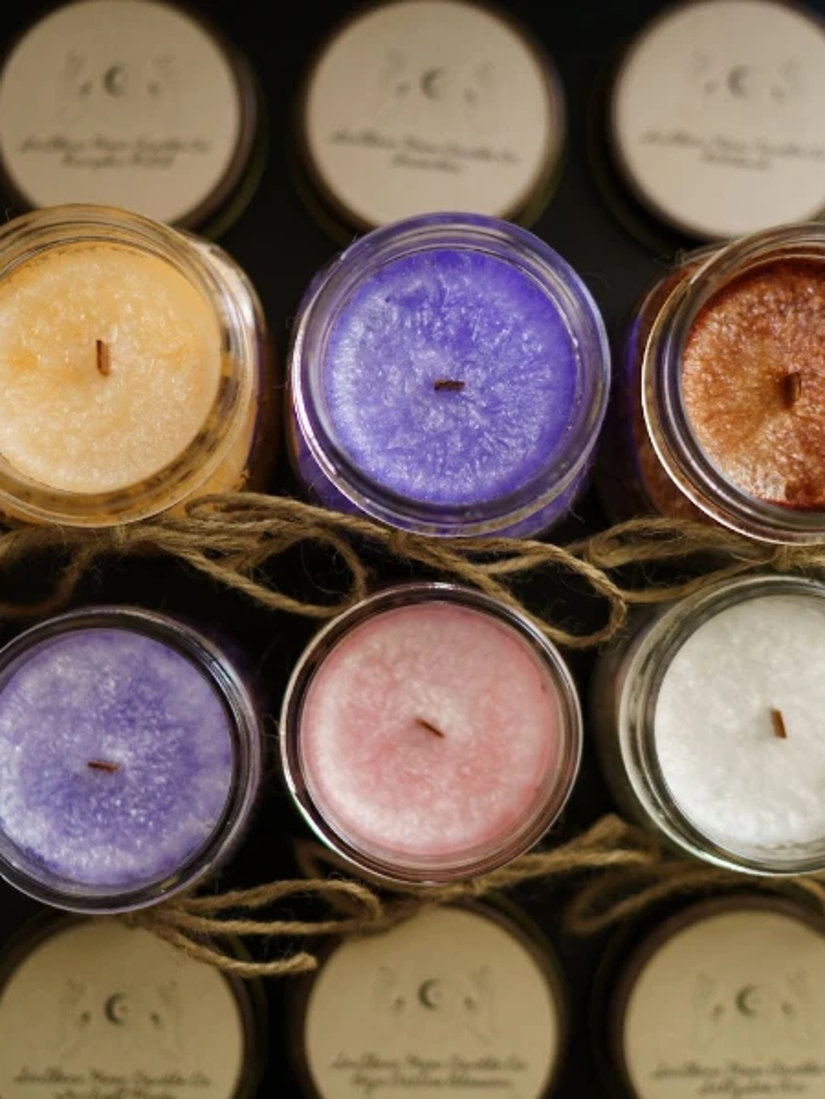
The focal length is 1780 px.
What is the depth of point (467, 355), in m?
0.401
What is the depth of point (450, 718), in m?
0.416
